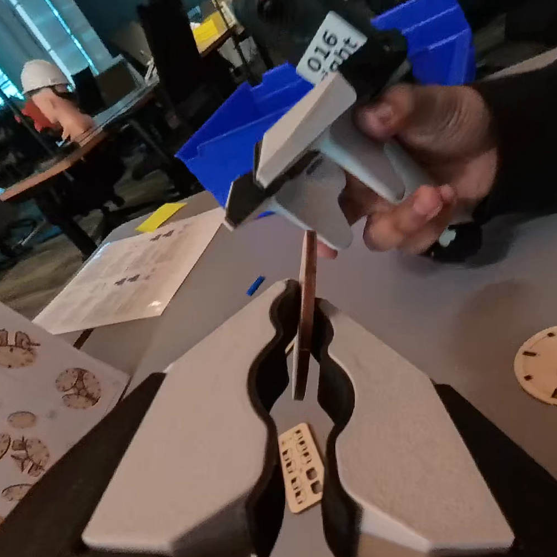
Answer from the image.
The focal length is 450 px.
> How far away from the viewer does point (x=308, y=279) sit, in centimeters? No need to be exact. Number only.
12
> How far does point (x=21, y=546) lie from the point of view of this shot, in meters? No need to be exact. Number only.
0.06
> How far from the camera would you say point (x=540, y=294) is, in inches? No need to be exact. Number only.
10
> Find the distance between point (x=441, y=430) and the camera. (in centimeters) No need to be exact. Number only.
8
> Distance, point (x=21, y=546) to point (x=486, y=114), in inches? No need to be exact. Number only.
11
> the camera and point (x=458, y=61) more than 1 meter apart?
no
